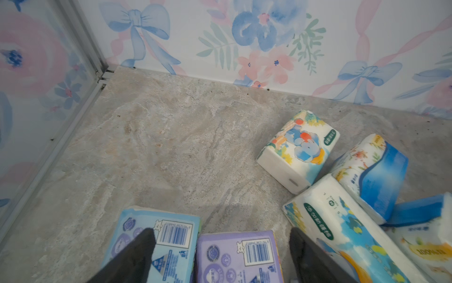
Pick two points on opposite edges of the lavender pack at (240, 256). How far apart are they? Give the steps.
True size ≈ 9.7 cm
Edges: (197, 258), (278, 256)
Size in the image = √((278 - 197)² + (258 - 256)²) = 81 px
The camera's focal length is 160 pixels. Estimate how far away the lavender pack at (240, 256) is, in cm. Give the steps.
Distance from the camera = focal length × true size / size in the image = 160 × 9.7 / 81 = 19.2 cm
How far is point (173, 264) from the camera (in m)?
0.170
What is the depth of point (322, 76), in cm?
41.8
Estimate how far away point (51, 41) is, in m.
0.307
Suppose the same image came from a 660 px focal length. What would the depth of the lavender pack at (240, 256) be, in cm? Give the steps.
Distance from the camera = focal length × true size / size in the image = 660 × 9.7 / 81 = 79.0 cm
